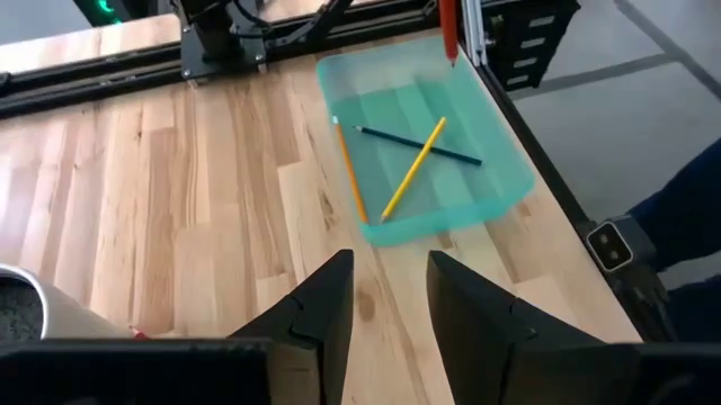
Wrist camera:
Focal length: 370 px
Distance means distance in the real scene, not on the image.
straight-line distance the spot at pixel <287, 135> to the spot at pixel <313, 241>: 17cm.
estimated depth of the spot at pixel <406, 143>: 48cm.
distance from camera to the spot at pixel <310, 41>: 56cm.
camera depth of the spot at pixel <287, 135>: 50cm.
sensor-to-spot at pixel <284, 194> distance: 45cm.
